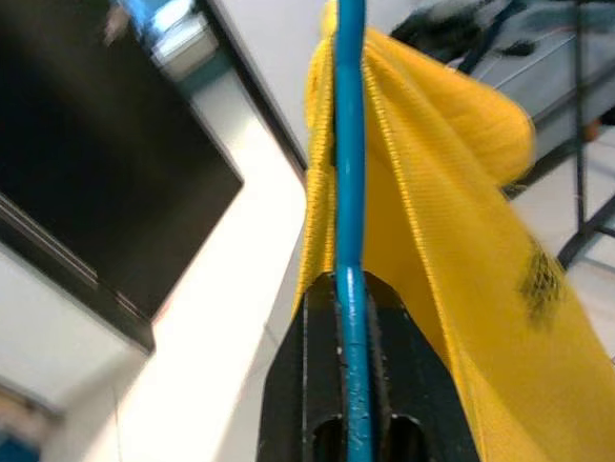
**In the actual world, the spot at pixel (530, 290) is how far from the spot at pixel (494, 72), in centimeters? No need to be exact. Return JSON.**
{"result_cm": 90}

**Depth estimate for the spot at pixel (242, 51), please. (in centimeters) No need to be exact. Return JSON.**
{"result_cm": 104}

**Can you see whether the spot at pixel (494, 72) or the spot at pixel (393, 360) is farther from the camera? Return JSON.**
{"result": "spot at pixel (494, 72)"}

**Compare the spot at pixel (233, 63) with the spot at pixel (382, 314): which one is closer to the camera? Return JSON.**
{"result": "spot at pixel (382, 314)"}

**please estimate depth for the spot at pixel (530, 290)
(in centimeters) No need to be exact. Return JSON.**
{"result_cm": 16}

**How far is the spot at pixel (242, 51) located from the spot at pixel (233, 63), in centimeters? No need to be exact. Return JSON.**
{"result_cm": 4}

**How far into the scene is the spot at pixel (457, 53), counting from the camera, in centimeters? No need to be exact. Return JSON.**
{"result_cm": 98}

